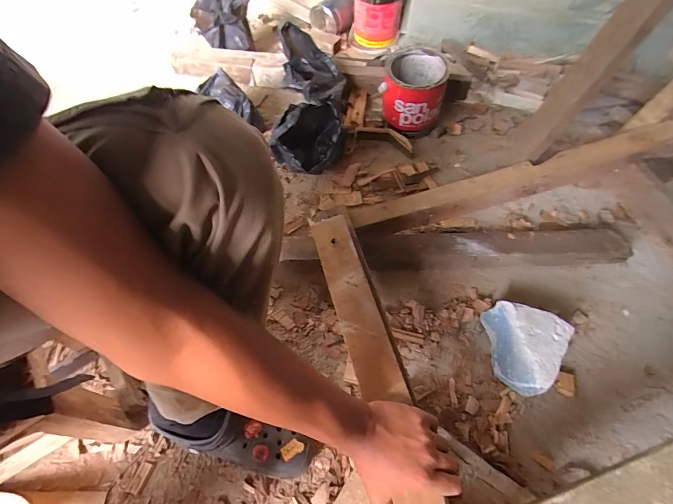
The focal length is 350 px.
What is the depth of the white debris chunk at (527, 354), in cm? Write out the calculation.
Opposite edges: (526, 305), (526, 397)
Physical size ≈ 15.7 cm
Size in the image = 397 - 305 = 92 px
Distance from the camera = focal length · physical size / size in the image = 350 · 15.7 / 92 = 59.7 cm
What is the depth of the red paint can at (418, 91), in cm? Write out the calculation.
Opposite edges: (414, 47), (414, 136)
Physical size ≈ 23.0 cm
Size in the image = 136 - 47 = 89 px
Distance from the camera = focal length · physical size / size in the image = 350 · 23.0 / 89 = 90.4 cm
